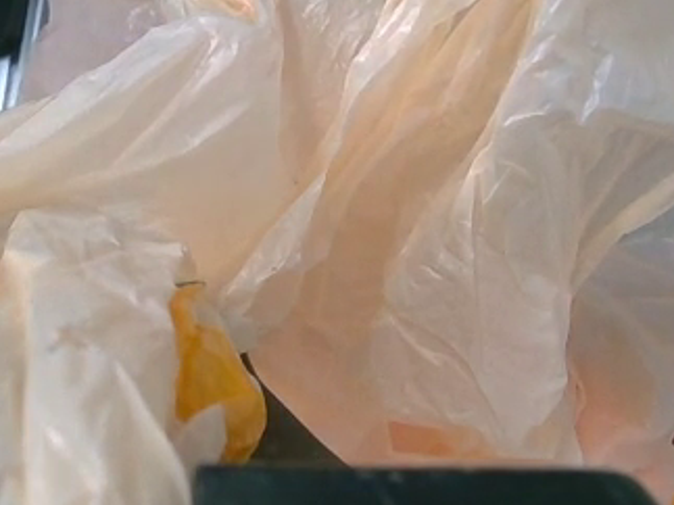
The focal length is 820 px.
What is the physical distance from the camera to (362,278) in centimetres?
13.8

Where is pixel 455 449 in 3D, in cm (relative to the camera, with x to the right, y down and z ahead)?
(1.9, 3.2, 14.0)

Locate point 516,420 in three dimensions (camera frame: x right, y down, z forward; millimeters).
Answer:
(28, 27, 138)

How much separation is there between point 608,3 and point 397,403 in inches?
2.74

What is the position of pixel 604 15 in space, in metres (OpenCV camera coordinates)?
(0.038, -0.034, 0.123)

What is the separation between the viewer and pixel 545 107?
4.73 inches

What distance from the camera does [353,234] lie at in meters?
0.138

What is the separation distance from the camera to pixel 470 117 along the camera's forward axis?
13.4cm

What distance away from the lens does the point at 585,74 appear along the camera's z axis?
4.78 inches

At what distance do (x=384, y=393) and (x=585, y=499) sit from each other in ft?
0.344

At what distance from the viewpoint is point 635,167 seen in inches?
5.06

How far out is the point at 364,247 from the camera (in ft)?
0.454

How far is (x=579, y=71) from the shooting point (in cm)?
12.1

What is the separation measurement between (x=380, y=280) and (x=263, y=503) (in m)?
0.105

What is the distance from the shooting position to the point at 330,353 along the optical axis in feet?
0.457
